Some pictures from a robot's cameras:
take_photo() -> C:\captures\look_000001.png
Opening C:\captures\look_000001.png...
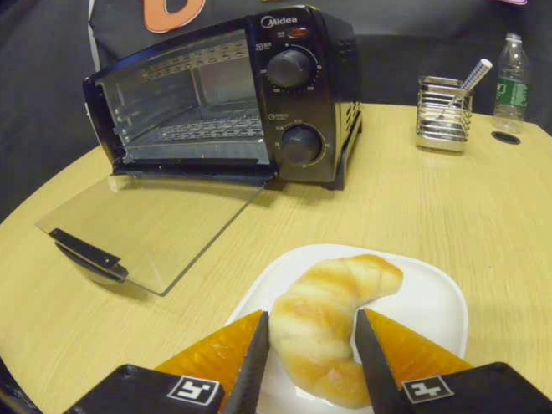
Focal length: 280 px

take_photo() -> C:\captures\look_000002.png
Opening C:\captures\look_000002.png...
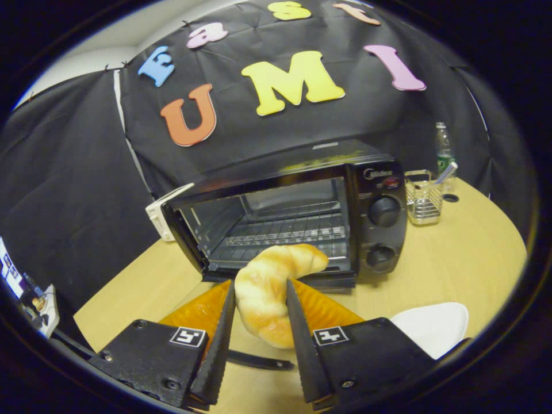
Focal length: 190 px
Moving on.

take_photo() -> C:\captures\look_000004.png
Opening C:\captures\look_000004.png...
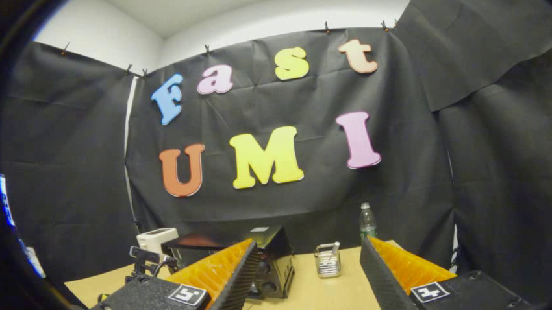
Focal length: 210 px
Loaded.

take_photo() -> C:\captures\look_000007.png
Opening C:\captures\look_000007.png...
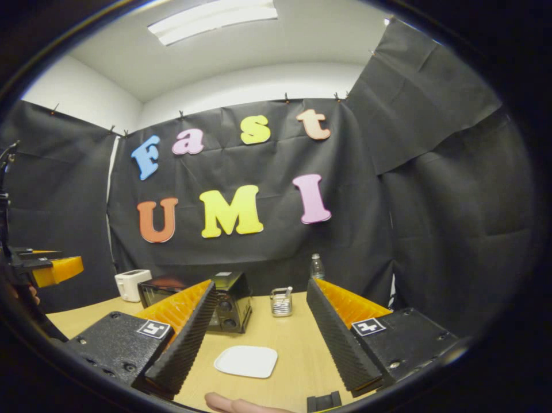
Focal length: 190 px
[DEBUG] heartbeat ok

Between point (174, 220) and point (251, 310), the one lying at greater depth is point (174, 220).
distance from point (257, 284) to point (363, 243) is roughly 24.6 inches
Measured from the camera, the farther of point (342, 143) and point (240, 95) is point (240, 95).
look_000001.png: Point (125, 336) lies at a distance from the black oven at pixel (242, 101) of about 16.9 inches.
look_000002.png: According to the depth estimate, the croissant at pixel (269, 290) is 4.7 inches from the camera.
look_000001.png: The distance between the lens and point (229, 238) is 9.3 inches.
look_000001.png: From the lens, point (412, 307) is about 5.4 inches away.
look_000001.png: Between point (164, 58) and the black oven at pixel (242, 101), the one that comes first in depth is point (164, 58).
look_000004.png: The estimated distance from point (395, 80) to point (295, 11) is 44.7 inches.
